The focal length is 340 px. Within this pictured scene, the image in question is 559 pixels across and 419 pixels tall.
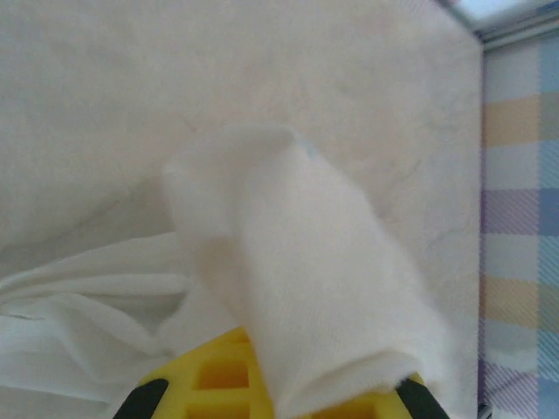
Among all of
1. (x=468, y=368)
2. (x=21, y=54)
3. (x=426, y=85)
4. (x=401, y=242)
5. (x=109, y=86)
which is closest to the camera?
(x=21, y=54)

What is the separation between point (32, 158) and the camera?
186mm

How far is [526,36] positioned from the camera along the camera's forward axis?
61.7cm

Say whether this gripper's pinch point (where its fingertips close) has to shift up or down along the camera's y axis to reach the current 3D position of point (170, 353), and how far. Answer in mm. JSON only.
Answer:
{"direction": "down", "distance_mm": 59}

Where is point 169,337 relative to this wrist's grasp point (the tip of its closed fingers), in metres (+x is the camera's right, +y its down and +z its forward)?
(-0.070, 0.048, 0.132)

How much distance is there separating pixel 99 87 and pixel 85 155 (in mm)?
43

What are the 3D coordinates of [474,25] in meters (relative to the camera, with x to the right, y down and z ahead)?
(0.367, -0.339, 0.622)

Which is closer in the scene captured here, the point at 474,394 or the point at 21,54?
the point at 21,54

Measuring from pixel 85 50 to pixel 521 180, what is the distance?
2.402 feet

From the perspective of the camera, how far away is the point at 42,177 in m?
0.189

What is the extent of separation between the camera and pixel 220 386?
2.85 inches

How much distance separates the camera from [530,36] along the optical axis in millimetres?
615

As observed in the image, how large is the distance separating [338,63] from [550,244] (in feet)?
1.786

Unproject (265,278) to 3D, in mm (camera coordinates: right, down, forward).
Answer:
(-2, 14, 72)

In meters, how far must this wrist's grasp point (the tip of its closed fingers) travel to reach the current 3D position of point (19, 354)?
0.165

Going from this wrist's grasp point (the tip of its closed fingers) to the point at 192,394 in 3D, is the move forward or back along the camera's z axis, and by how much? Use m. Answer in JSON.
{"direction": "back", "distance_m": 0.034}

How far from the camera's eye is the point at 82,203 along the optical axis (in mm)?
202

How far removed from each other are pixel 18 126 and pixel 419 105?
459 millimetres

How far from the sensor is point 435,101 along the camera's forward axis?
50.5 cm

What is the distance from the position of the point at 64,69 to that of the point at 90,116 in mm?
28

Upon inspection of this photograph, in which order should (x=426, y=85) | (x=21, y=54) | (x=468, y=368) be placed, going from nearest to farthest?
(x=21, y=54) → (x=426, y=85) → (x=468, y=368)

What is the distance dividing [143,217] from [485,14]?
26.82 inches

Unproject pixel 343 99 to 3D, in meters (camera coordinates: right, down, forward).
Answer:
(0.073, -0.119, 0.364)

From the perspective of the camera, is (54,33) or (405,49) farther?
(405,49)

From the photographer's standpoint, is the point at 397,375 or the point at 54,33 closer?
the point at 397,375

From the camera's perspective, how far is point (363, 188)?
0.386m

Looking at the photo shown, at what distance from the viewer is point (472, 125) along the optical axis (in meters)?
0.606
